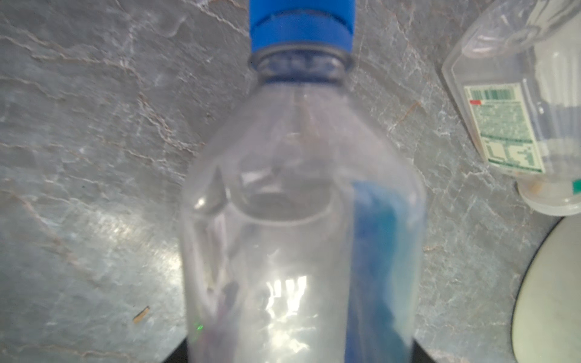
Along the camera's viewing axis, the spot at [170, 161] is 10.6 cm out.
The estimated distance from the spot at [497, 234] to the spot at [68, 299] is 32.0 cm.
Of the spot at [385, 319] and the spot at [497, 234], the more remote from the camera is the spot at [497, 234].
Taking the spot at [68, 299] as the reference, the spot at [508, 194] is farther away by 8.7 cm.
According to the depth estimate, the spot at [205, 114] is 10.6 cm from the camera.
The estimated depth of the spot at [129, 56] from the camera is 9.4 cm.
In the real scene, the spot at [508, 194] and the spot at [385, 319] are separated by 20.8 cm, point to point.
